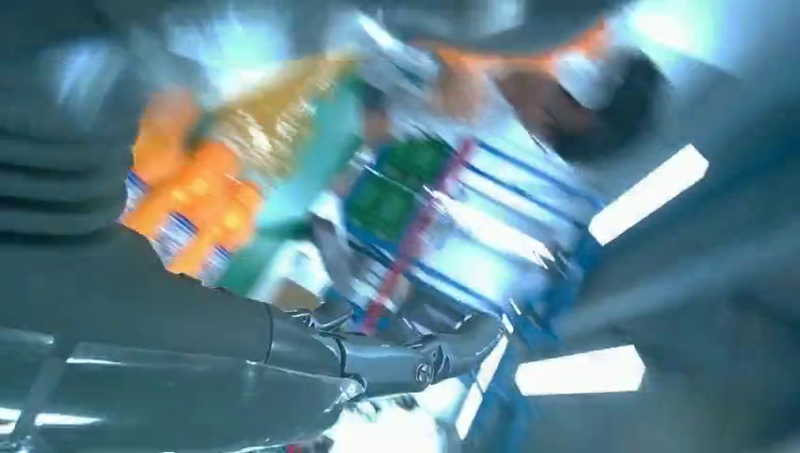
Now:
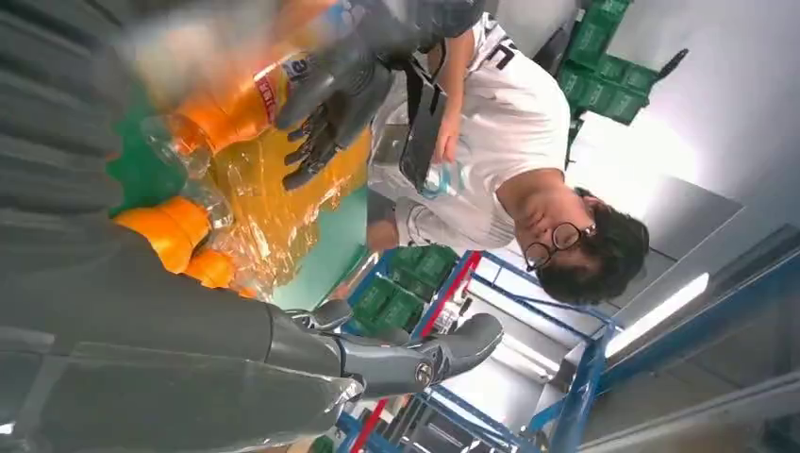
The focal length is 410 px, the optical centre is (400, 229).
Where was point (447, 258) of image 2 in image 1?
[439, 148]
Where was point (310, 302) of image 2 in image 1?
[311, 197]
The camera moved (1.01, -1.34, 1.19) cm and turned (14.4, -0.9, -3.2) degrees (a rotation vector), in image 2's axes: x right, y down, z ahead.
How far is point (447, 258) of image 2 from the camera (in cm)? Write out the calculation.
Same point in image 1: (439, 148)
Lens distortion: small
Corrected for the turn = (439, 148) rotated by (-14.4, 0.9, 3.2) degrees = (446, 254)
Parallax in y = 254 - 258 = -4 px, too small to triangulate
Depth: about 338.0 cm
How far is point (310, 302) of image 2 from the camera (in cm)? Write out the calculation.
Same point in image 1: (311, 197)
Lens distortion: small
Corrected for the turn = (311, 197) rotated by (-14.4, 0.9, 3.2) degrees = (316, 296)
Parallax in x = 316 - 310 = 6 px, too small to triangulate
Depth: about 92.6 cm
